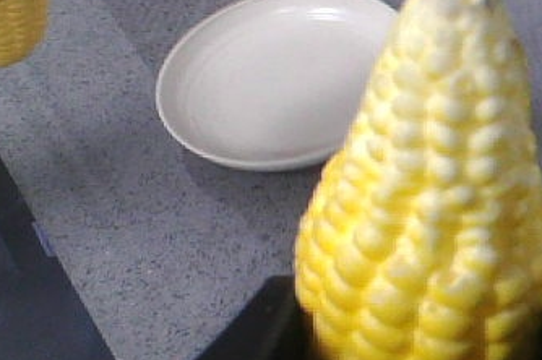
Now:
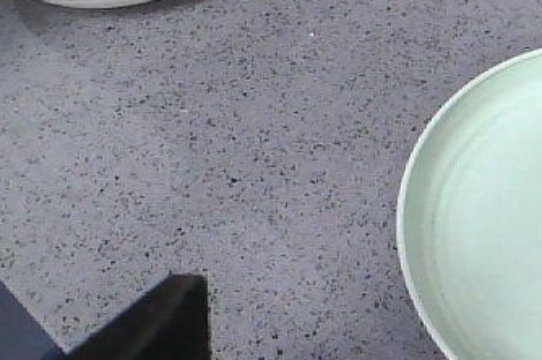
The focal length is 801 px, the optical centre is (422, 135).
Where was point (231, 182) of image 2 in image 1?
hidden
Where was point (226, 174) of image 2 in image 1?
hidden
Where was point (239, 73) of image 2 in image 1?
hidden
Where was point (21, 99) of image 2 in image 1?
[177, 240]
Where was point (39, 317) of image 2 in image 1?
out of view
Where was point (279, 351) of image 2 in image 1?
out of view
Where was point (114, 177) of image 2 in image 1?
hidden
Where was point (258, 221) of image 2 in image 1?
out of view
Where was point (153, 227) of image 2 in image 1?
out of view
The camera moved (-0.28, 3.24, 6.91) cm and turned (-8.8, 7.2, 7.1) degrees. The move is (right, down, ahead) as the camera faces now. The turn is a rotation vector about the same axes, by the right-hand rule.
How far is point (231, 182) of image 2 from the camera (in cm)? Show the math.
In image 1: hidden, so can't triangulate
Depth by eye: about 39.9 cm
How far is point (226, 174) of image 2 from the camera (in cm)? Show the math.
In image 1: hidden, so can't triangulate
Depth by eye: about 40.2 cm
